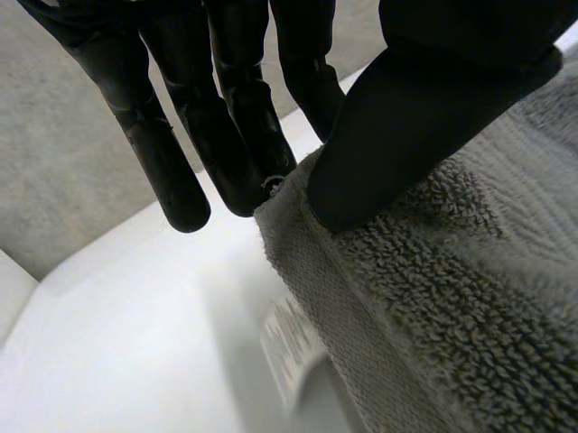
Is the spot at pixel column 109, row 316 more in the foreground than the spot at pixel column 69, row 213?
yes
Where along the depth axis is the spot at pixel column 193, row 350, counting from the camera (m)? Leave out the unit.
0.237
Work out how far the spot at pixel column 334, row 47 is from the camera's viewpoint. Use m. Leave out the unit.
0.609
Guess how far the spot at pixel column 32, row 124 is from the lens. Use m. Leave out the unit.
0.503
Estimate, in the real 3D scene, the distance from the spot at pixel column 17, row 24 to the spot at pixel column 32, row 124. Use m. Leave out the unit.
0.128
